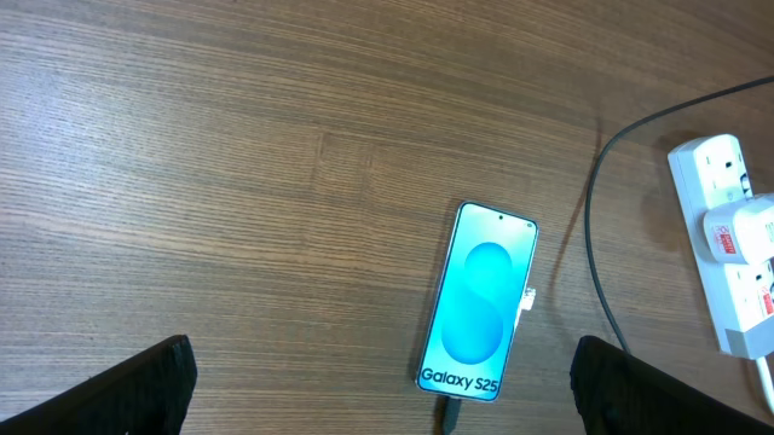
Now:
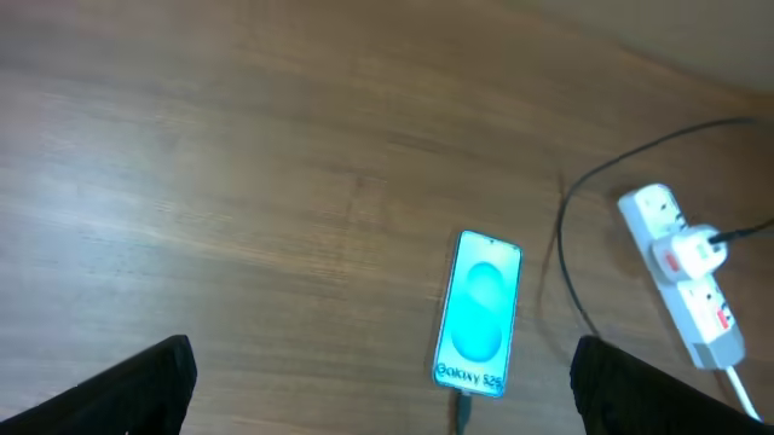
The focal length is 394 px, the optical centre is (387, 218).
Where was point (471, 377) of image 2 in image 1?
[462, 382]
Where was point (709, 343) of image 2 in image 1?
[744, 331]
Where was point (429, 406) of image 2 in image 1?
[412, 412]
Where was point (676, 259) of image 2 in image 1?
[734, 240]
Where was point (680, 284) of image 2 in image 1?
[728, 266]
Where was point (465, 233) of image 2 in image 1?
[467, 208]
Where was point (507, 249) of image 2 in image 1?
[520, 226]
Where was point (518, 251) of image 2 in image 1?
[533, 229]
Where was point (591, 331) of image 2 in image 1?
[608, 319]
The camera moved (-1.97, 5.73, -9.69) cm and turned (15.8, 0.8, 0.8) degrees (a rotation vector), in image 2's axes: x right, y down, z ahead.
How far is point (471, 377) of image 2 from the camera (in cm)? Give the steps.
Same point in image 1: (462, 382)
Lens distortion: small
Corrected for the turn = (462, 382) rotated by (-15.8, -0.8, -0.8) degrees = (473, 528)
Parallax in y = 528 - 377 = 151 px
Pixels from centre = 528 - 218 = 310 px
Depth = (focal length × move down - pixels from centre × move ahead) / parallax = (394 × 5.73 - 310 × (-9.69)) / 151 = (2257.62 - (-3003.9)) / 151 = 5261.52 / 151 = 34.8 cm
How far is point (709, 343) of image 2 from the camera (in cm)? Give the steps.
Same point in image 1: (744, 331)
Lens distortion: small
Corrected for the turn = (744, 331) rotated by (-15.8, -0.8, -0.8) degrees = (781, 454)
Parallax in y = 454 - 343 = 111 px
Pixels from centre = 454 - 218 = 236 px
Depth = (focal length × move down - pixels from centre × move ahead) / parallax = (394 × 5.73 - 236 × (-9.69)) / 111 = (2257.62 - (-2286.84)) / 111 = 4544.46 / 111 = 40.9 cm
